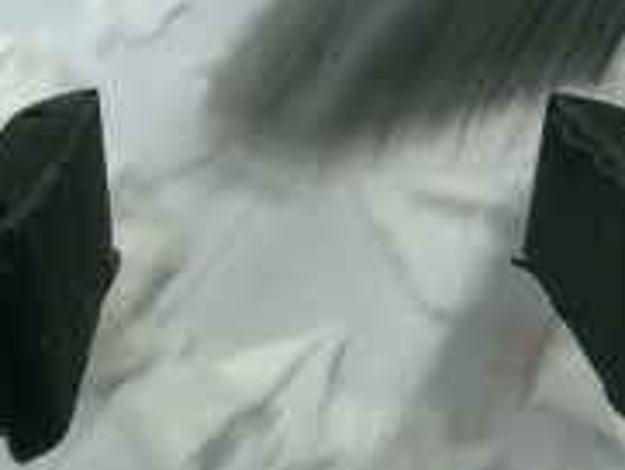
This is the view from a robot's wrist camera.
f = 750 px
Tell me the distance from the camera to the spot at pixel (374, 423). I need it in metres. Roughly is fine.
Answer:
About 0.20 m
Is the spot at pixel (208, 171) at less than 0.51 m from the camera? Reply YES or NO.
Answer:
YES
What's the range from the camera to the spot at pixel (536, 292)? I need it in metres. Roughly is fine.
Answer:
About 0.22 m
What distance separates the spot at pixel (150, 444) from the camera? I need it in metres. Roughly is fine.
Answer:
About 0.20 m
If I'm looking through this camera, how far away is the spot at pixel (129, 450)? I need it in metres. Roughly is fine.
Answer:
About 0.20 m
How far from the camera would you say the spot at pixel (212, 374) is? I need it in metres. Roughly is fine.
Answer:
About 0.21 m
Estimate depth: the spot at pixel (105, 378). I need it in metres. Roughly is fine.
Answer:
About 0.21 m
Using depth, how far is the spot at pixel (536, 292) from the spot at pixel (212, 374)? I need it in metres. Roughly is fine.
Answer:
About 0.10 m
